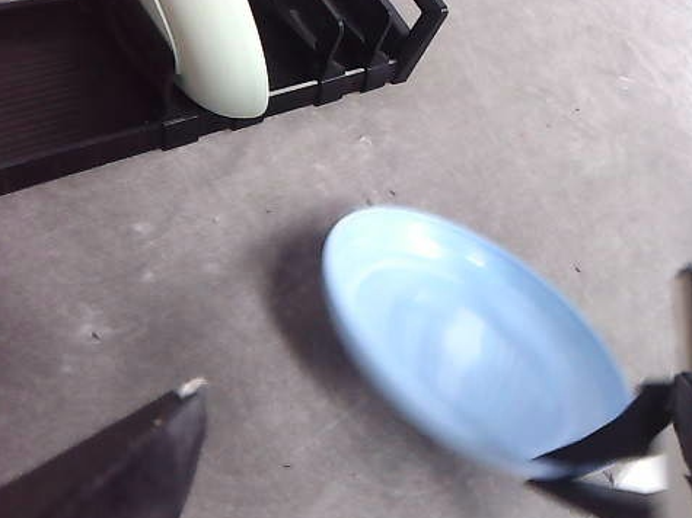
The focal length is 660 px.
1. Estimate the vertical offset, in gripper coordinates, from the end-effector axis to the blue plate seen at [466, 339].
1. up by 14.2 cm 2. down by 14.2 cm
2
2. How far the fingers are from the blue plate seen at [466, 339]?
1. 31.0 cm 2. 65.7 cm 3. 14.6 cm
1
